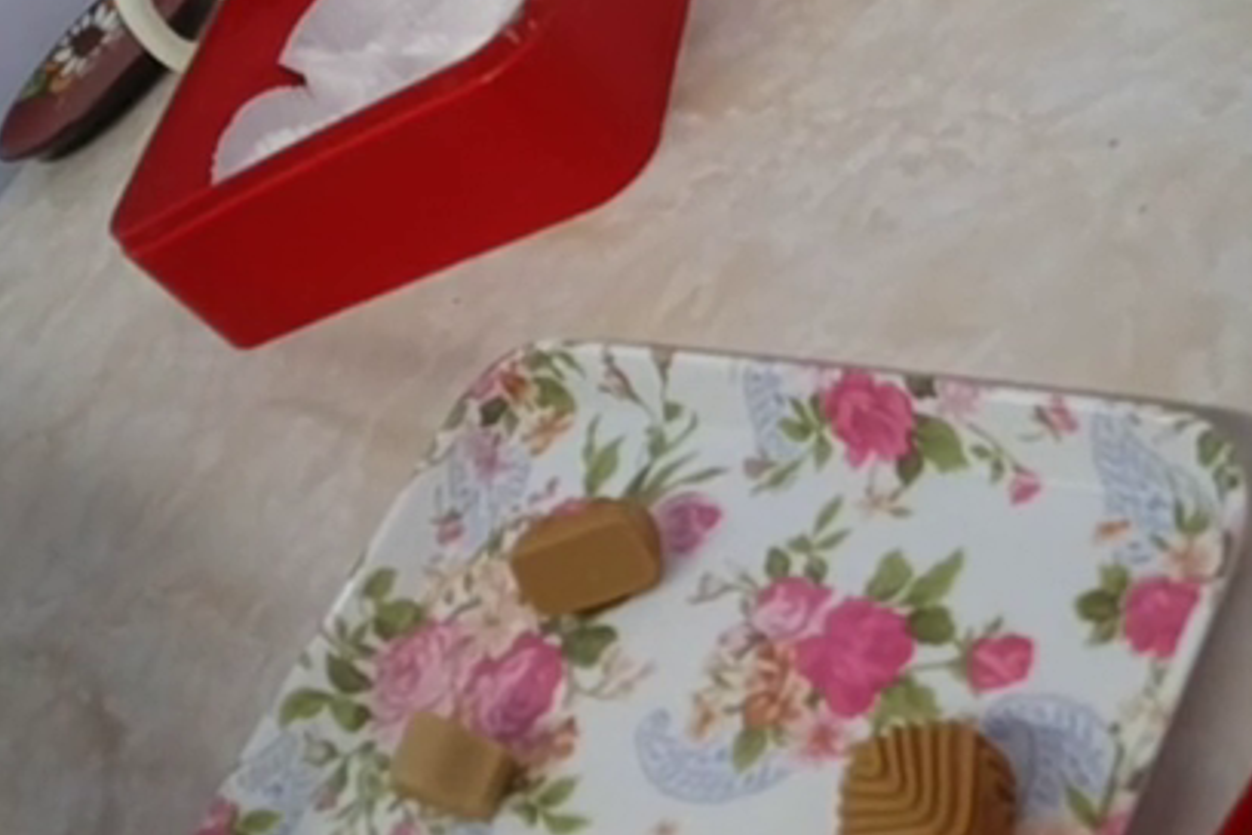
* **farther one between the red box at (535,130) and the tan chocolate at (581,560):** The red box.
